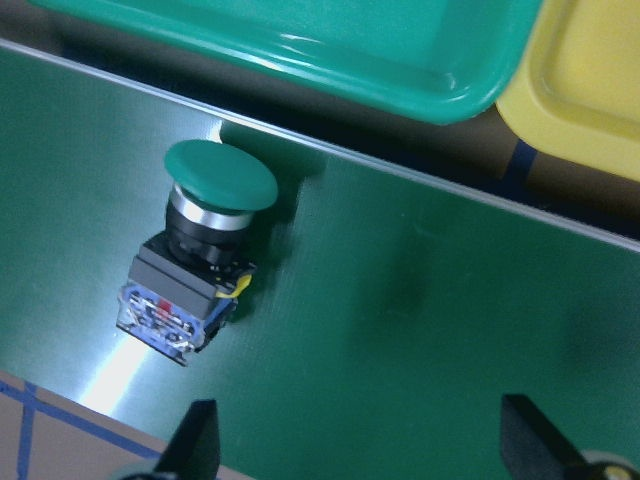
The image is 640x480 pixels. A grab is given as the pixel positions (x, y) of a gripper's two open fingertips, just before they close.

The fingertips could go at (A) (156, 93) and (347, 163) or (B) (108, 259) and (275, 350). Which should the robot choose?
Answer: B

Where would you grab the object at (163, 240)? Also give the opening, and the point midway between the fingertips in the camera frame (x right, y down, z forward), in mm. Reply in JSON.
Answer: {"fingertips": [[149, 220], [280, 283]], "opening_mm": 57, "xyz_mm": [-41, 5, 178]}

